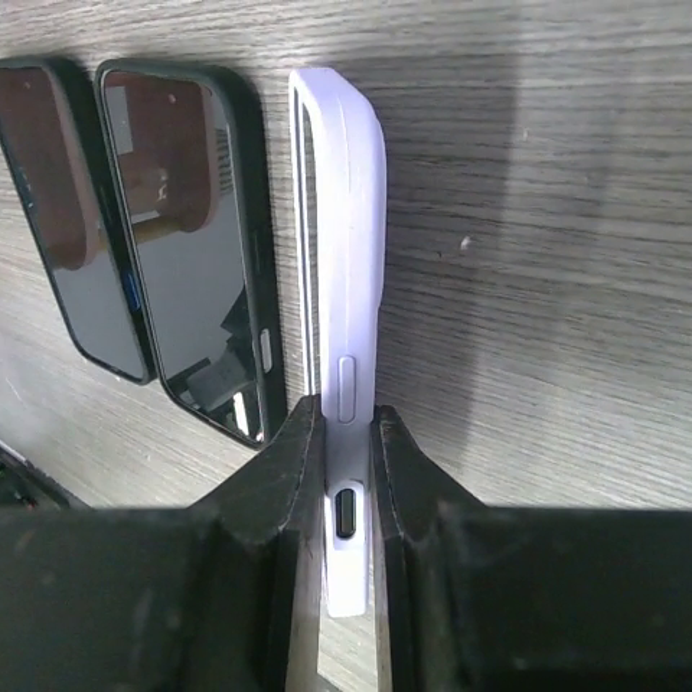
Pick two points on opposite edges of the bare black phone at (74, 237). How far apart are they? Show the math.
Actual size ≈ 15.0 cm
Edges: (29, 57), (107, 369)
Apparent size = sqrt((107 - 29)^2 + (369 - 57)^2) = 322 px
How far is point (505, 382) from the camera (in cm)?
16.5
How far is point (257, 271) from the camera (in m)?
0.195
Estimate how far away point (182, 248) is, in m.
0.215
